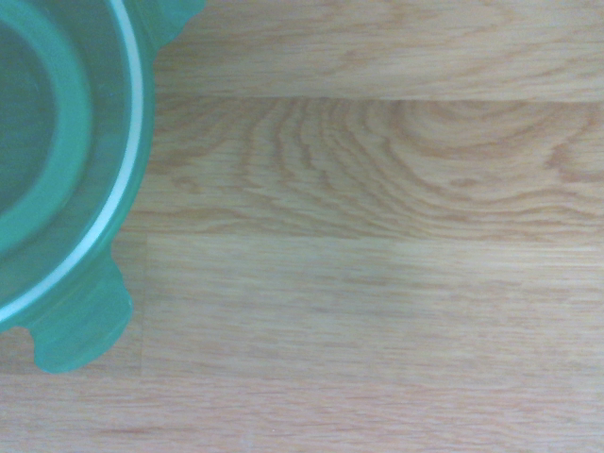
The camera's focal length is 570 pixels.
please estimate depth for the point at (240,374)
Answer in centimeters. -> ~18.1cm
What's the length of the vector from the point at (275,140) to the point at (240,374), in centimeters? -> ~7.5cm
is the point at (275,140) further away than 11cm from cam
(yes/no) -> yes
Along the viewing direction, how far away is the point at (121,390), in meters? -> ~0.181m
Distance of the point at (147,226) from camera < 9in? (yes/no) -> yes
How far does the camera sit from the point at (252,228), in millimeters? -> ~182mm
